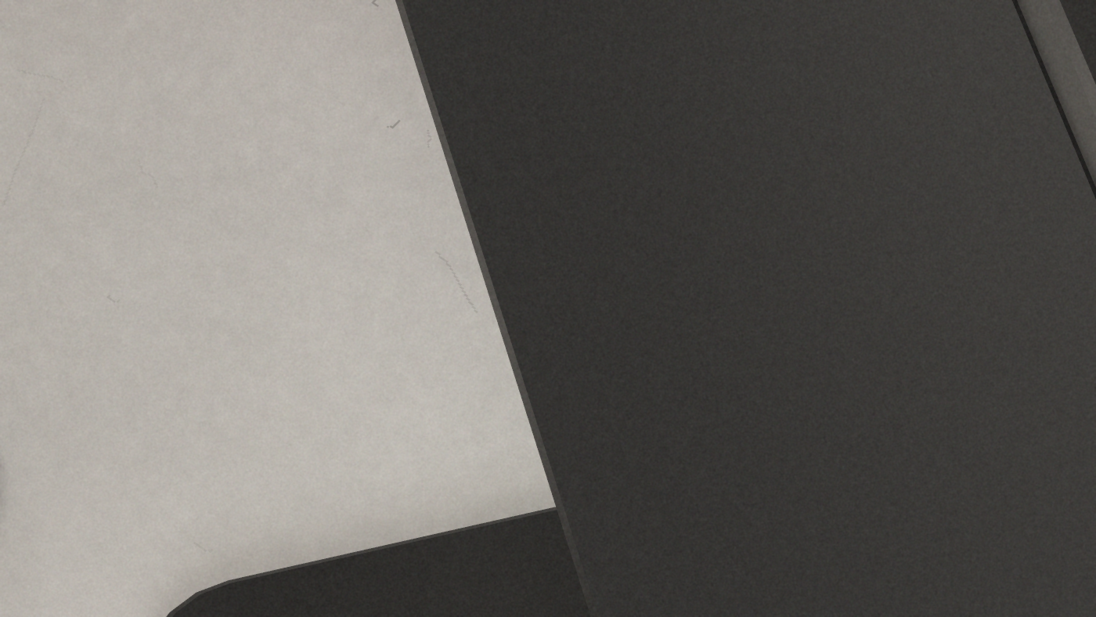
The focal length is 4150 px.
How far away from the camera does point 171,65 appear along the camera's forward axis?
1053mm

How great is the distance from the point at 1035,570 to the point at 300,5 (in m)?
0.61

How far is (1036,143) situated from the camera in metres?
0.44

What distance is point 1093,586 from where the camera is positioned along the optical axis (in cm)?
45.3

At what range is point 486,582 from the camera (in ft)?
3.15

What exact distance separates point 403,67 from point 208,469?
0.13m

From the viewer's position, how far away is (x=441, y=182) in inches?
40.70

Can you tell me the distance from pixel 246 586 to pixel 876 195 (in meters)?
0.47

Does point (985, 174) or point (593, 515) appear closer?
point (985, 174)

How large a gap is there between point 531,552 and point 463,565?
1.6 cm

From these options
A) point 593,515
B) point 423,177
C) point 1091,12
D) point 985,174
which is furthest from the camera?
point 423,177

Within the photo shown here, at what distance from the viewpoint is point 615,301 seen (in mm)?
703

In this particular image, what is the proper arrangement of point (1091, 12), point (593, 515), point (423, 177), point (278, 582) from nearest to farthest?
point (1091, 12), point (593, 515), point (278, 582), point (423, 177)

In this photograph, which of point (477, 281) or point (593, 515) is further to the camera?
point (477, 281)

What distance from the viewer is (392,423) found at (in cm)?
99.4

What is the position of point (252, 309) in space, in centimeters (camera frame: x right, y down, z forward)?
(-7.2, 0.0, 101.2)

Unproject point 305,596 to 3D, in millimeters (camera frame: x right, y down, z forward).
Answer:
(-56, 66, 956)

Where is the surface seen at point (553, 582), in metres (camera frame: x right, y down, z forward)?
(0.001, 0.063, 0.959)

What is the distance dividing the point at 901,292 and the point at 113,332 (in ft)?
1.71

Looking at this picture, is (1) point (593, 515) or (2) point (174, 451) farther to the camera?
(2) point (174, 451)

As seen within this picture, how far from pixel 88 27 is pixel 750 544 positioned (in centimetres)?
46.3

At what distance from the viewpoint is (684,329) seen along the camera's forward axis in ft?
2.13

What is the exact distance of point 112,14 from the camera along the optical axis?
1.06m
